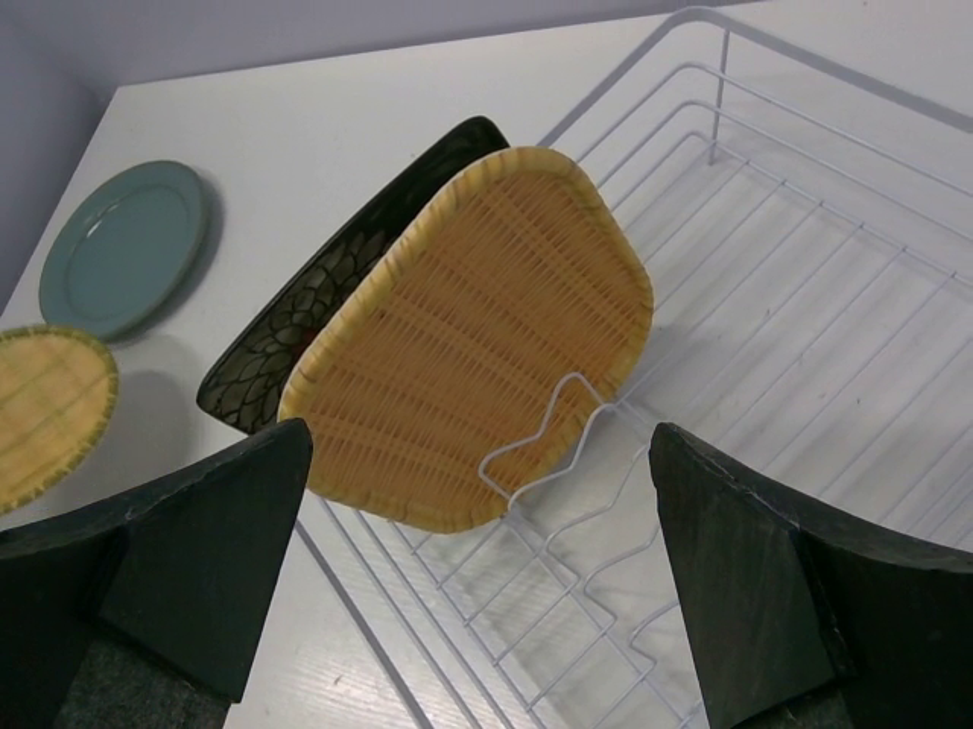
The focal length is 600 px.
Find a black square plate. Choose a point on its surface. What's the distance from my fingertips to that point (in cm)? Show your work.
Where the fingertips would meet: at (477, 436), depth ≈ 14.9 cm
Black square plate: at (329, 295), depth ≈ 26.8 cm
Forward = object depth - fingertip depth = 26.8 - 14.9 = 11.9 cm
Right of the fingertips ≈ -7.1 cm
Down from the fingertips ≈ -4.8 cm
Straight-line distance = √(forward² + right² + down²) = √(11.9² + (-7.1)² + (-4.8)²) = 14.7 cm
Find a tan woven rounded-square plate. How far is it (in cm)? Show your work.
Pixel: (472, 359)
Edges: (349, 506), (602, 201)
Apparent size = √((602 - 349)² + (506 - 201)²) = 396 px
Real size ≈ 19.4 cm
Distance from the camera = focal length · real size / apparent size = 600 · 19.4 / 396 = 29.4 cm
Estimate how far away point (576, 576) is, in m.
0.38
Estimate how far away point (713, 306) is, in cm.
41.5
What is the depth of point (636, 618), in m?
0.36
